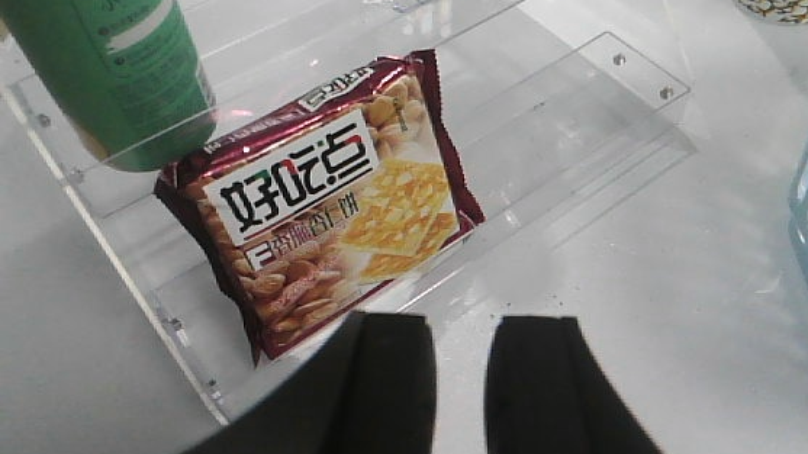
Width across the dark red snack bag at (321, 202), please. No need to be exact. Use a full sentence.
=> From the image, the width of the dark red snack bag at (321, 202) is estimated at 5 in.
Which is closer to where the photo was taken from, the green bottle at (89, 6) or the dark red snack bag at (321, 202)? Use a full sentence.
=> Of the dark red snack bag at (321, 202) and the green bottle at (89, 6), the one nearer the lens is the green bottle.
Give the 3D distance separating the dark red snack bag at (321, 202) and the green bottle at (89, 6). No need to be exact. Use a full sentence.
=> The segment joining the dark red snack bag at (321, 202) and the green bottle at (89, 6) has a length of 5 in.
